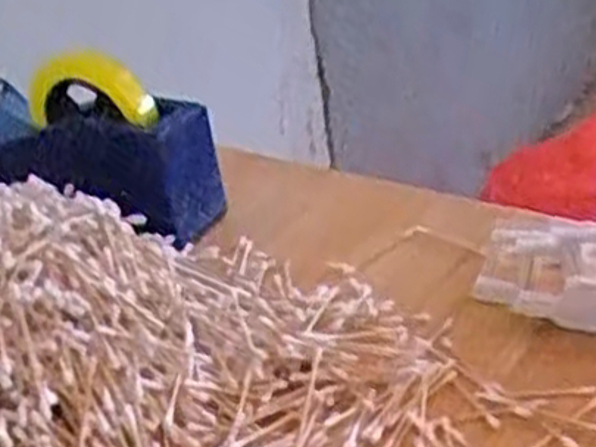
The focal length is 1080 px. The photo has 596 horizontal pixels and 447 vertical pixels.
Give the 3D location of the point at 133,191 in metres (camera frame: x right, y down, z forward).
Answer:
(-0.128, -0.024, 0.849)

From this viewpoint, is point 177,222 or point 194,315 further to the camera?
point 177,222

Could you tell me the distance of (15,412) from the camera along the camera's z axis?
590mm

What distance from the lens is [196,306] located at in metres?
0.71

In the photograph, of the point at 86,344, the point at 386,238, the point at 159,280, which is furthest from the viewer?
the point at 386,238

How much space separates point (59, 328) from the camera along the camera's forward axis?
0.62m

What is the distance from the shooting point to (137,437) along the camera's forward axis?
2.015 feet

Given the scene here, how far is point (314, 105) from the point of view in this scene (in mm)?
1458

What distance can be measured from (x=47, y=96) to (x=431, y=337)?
1.168ft

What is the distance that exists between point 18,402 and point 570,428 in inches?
12.50

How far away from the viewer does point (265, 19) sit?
137.0 cm

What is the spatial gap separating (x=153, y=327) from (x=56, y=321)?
0.07m

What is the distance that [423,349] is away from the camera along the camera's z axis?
0.70 meters

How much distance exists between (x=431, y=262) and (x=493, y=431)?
8.54 inches

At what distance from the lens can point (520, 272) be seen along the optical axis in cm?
73.7

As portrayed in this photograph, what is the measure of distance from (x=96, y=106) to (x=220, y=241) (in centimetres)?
14.4

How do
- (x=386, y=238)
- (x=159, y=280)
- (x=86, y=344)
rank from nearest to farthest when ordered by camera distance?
(x=86, y=344)
(x=159, y=280)
(x=386, y=238)

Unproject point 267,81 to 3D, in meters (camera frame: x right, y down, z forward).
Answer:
(-0.041, -0.189, 1.448)

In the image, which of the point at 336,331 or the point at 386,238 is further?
the point at 386,238

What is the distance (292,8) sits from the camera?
1.33 m

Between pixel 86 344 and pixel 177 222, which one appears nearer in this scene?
pixel 86 344

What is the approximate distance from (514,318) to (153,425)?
10.05 inches

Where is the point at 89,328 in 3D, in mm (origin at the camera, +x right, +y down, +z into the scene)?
(-120, 61, 631)
